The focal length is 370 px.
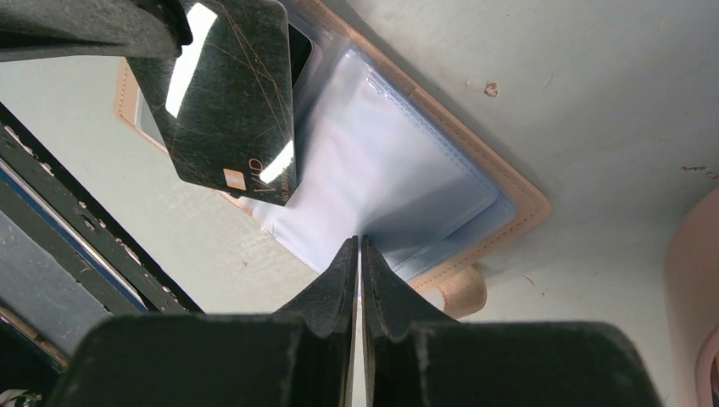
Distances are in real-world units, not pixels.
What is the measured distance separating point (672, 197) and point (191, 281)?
10.16 inches

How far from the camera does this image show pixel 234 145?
0.132 metres

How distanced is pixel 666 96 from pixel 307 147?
10.6 cm

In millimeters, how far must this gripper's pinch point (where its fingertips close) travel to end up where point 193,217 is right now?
108

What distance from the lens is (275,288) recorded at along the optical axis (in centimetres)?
21.1

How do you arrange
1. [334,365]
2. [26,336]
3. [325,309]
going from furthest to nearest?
[26,336]
[325,309]
[334,365]

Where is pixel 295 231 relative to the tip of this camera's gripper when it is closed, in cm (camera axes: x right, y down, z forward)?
(-2.9, -0.4, 1.5)

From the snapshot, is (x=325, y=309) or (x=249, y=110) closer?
(x=325, y=309)

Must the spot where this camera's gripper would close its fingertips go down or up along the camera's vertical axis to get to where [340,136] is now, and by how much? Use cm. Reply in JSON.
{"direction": "up", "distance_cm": 4.0}

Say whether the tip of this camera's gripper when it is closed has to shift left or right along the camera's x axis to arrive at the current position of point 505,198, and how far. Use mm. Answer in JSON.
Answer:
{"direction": "right", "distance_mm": 48}

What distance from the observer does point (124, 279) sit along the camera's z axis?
29.1cm

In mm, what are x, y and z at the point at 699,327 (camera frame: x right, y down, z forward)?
(73, 27, 78)

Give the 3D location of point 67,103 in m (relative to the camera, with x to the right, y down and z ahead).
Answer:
(-0.158, -0.053, 0.193)

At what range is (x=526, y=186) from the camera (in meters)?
0.116

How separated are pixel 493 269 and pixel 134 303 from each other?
0.299 metres

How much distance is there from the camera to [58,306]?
40.0 centimetres

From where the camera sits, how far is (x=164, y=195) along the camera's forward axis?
0.204 metres

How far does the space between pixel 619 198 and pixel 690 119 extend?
0.088 ft

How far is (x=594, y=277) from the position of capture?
126 mm

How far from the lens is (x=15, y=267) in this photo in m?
0.384

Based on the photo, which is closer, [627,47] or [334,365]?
[334,365]

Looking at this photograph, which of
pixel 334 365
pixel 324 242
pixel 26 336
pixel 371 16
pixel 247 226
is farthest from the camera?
pixel 26 336

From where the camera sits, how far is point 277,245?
18.7 centimetres

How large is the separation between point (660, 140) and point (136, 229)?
0.893 feet

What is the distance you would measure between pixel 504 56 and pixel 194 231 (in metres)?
0.186

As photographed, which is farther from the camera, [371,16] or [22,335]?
[22,335]

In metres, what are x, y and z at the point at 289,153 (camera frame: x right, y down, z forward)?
(-0.026, -0.018, 0.132)
